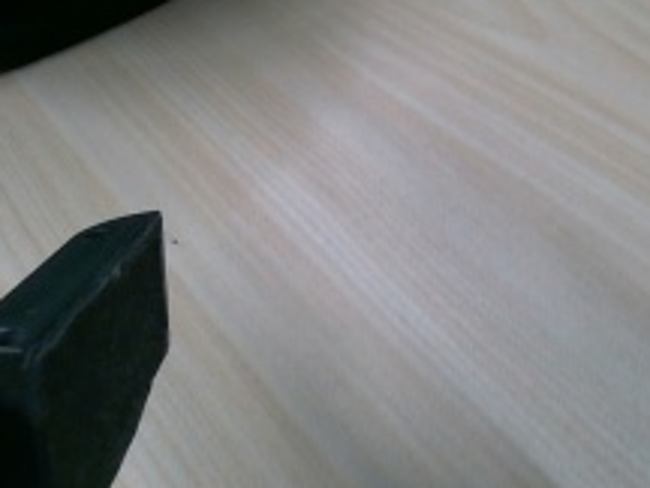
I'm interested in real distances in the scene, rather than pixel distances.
point-to-point distance pixel column 40, row 58–pixel column 224, row 468: 14.9 centimetres
depth order pixel column 191, row 73 vs pixel column 588, row 182 - farther: pixel column 191, row 73
measured depth of pixel column 224, row 468: 13.7 centimetres
pixel column 40, row 58 depth value: 21.2 centimetres
